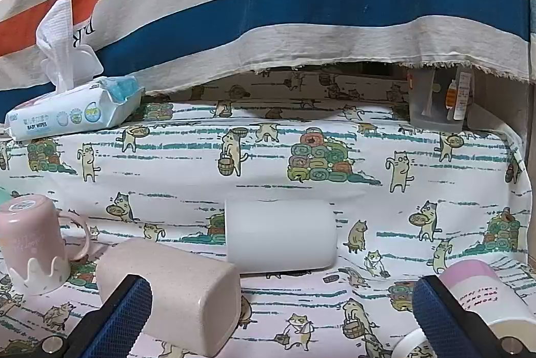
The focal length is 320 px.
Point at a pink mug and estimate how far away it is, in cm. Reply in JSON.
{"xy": [27, 225], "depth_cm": 23.6}
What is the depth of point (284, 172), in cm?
35.4
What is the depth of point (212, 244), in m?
0.392
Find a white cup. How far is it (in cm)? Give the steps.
Position in the image: (283, 234)
Edges: (225, 236), (336, 236)
Span in pixels = 336 - 225 = 111 px
Physical span ≈ 10.9 cm
Distance = focal length × physical span / span in pixels = 320 × 10.9 / 111 = 31.4 cm
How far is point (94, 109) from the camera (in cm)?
34.1
